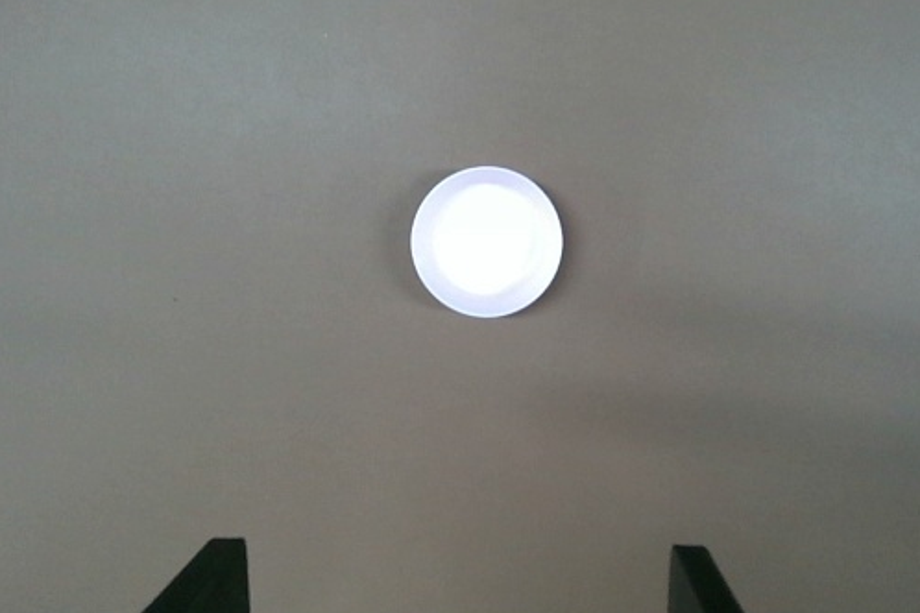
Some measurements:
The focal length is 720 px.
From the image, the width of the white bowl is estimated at 126 mm.
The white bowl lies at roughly 608 mm from the camera.
